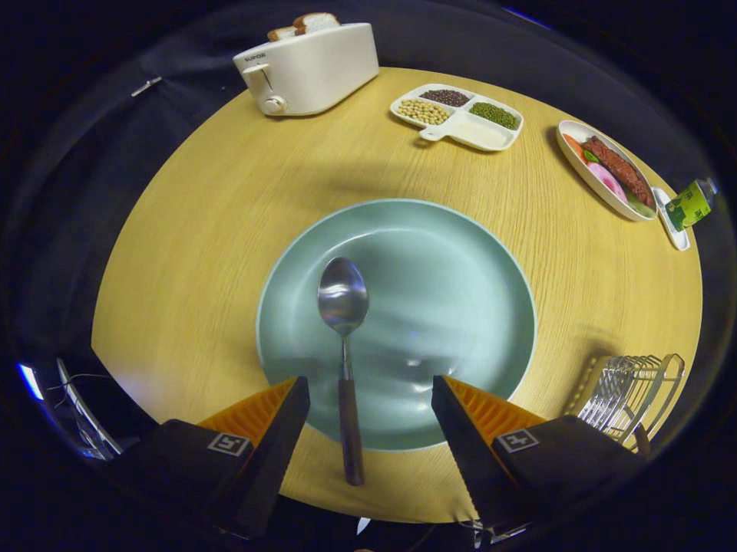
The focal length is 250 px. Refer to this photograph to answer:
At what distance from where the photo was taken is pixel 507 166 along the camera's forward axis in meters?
0.227

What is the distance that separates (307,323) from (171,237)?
235 millimetres

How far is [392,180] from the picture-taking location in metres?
0.232

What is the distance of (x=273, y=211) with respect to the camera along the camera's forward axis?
0.234 metres

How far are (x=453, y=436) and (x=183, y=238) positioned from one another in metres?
0.336

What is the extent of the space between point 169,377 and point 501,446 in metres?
0.308

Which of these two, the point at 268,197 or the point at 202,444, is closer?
the point at 202,444

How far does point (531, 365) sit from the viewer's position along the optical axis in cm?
16.6

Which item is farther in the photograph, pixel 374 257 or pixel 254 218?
pixel 254 218

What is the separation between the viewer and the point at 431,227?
0.638ft

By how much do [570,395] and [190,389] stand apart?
0.376m

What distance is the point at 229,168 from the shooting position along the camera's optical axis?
0.271m

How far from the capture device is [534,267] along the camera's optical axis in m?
0.190

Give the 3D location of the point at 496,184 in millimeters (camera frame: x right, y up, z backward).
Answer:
(131, 110, -220)

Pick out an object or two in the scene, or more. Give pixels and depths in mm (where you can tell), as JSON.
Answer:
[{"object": "round wooden table", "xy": [205, 231], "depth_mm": 239}, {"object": "pale green plate", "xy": [474, 261], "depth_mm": 187}, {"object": "white toaster", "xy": [308, 69]}, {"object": "green bottle", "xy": [689, 205]}, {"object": "wire cutlery holder", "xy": [630, 395]}, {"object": "steel spoon", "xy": [344, 329], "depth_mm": 184}]

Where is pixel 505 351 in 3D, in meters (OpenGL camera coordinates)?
(0.105, -0.065, -0.164)

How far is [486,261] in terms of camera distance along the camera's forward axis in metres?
0.182
